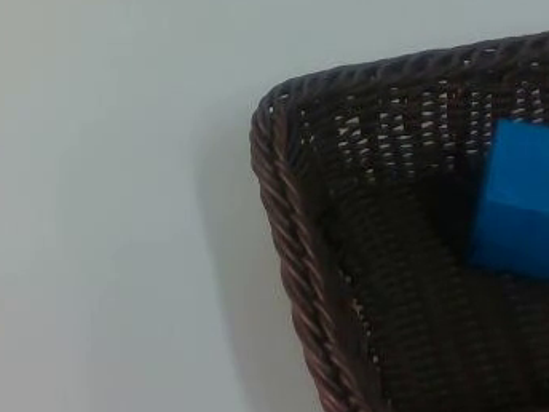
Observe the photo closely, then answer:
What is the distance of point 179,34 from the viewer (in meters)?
0.56

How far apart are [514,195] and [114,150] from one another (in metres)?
0.21

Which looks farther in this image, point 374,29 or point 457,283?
point 374,29

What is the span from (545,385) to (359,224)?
0.11 meters

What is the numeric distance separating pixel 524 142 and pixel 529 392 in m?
0.11

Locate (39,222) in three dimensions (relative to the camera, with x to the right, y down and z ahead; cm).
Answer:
(-11.8, 0.8, 48.9)

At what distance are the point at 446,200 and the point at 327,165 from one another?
0.06m

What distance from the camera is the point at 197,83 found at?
54.0 cm

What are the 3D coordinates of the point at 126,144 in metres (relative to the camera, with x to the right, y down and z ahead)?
(-0.078, -0.032, 0.517)

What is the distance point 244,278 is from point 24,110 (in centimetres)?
15.6

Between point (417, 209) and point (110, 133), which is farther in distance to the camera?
point (110, 133)

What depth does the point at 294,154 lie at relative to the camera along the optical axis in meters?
0.45

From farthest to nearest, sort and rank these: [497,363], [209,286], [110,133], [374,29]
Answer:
1. [374,29]
2. [110,133]
3. [209,286]
4. [497,363]

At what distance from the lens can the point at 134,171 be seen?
0.51 m

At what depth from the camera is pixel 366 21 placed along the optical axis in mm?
569

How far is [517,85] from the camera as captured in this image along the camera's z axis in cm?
47.5

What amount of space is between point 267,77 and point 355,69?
0.10 m

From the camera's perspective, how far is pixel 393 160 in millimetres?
487

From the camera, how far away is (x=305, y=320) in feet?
1.28

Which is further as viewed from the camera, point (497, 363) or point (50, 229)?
point (50, 229)

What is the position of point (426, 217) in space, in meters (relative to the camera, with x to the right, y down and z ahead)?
(0.075, 0.006, 0.481)

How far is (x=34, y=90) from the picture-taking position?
53.4 centimetres

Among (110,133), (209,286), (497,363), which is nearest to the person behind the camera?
(497,363)
